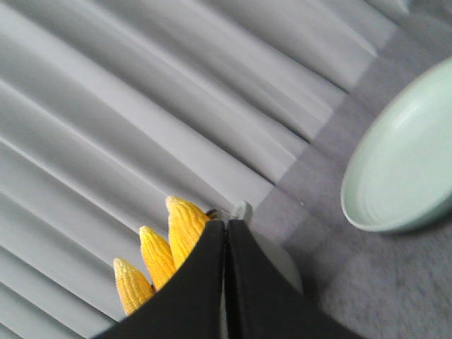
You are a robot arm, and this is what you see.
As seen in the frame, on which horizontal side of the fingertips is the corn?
Left
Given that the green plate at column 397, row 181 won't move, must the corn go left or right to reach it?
Right
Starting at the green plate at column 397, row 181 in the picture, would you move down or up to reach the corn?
Down
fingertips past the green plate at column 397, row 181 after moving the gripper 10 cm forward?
No
